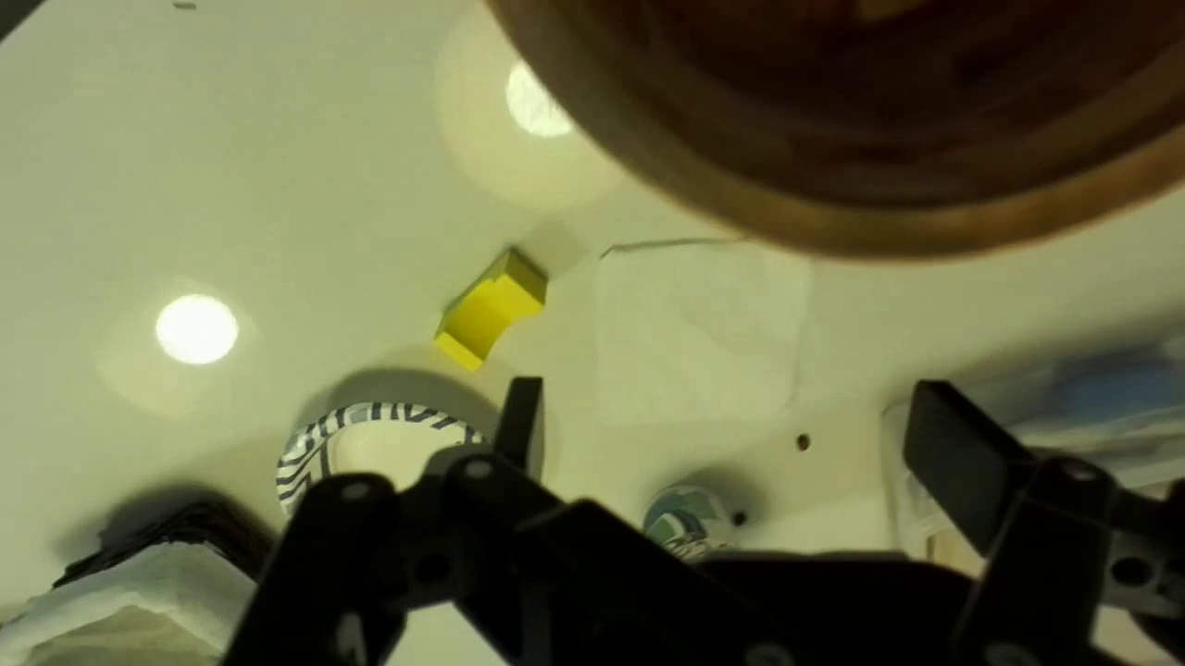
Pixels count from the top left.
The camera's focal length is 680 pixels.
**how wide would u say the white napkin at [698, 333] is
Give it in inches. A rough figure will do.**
5 inches

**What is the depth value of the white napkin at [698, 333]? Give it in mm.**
409 millimeters

